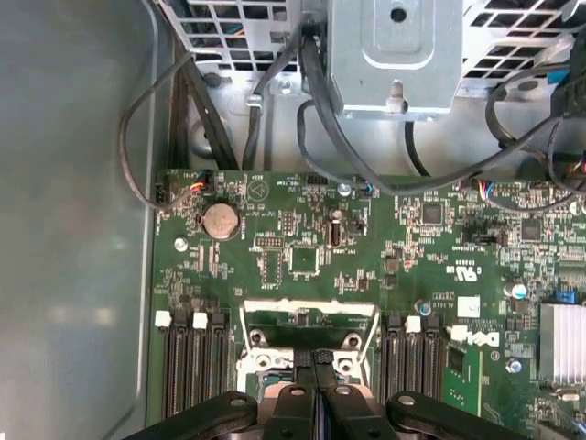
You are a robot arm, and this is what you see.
estimated depth of the point at x=55, y=407 ... 5.3 inches
distance from the motherboard at x=411, y=248 to the point at x=261, y=31 ... 5.6 inches
the metal drive cage at x=393, y=54 distance from lens ... 5.2 inches
depth offset the point at x=261, y=31 relative to the point at x=320, y=47 ... 0.9 inches
camera proximity the point at x=396, y=44 vs the motherboard at x=411, y=248 ... the point at x=396, y=44
the point at x=397, y=426 depth (from camera) ... 4.1 inches
range the metal drive cage at x=393, y=54 to the point at x=55, y=407 ... 7.1 inches
